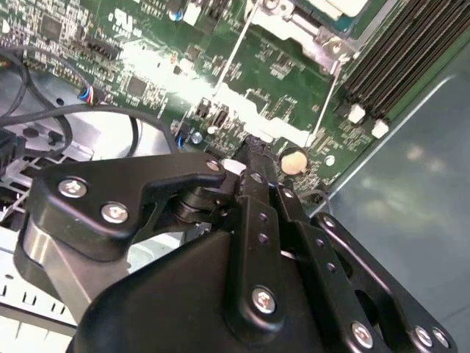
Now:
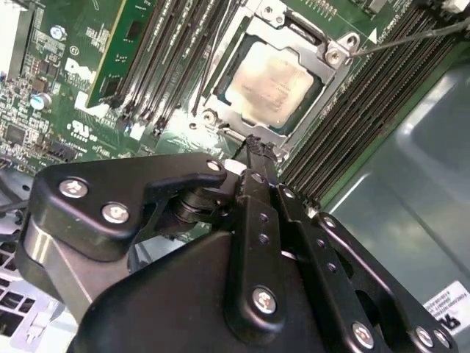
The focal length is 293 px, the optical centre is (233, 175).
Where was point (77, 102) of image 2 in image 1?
out of view
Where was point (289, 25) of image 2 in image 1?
out of view
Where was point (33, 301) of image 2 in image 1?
hidden
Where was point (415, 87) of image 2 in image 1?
out of view
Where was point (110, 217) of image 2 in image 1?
on the gripper
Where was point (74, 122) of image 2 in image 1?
[117, 11]
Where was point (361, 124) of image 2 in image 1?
[451, 11]
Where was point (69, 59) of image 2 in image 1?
out of view
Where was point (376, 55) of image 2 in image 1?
out of view
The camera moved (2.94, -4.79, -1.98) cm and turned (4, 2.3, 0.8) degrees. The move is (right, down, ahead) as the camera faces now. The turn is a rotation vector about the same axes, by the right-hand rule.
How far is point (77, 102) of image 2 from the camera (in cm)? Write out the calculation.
In image 1: out of view, so can't triangulate
Depth by eye: about 18.6 cm
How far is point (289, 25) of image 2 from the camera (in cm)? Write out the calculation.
In image 1: out of view, so can't triangulate
Depth by eye: about 16.2 cm
